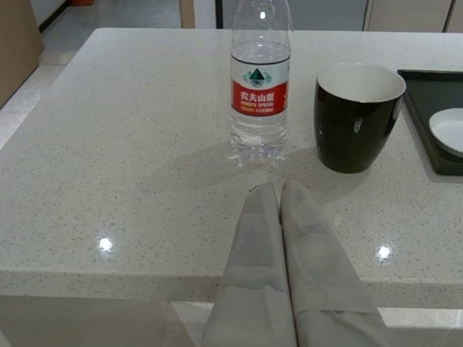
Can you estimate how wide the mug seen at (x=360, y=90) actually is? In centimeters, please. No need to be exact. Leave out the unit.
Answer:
8
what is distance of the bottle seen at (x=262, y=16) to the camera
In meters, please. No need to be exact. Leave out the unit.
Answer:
0.41
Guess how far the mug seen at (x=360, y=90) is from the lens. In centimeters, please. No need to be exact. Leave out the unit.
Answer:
48
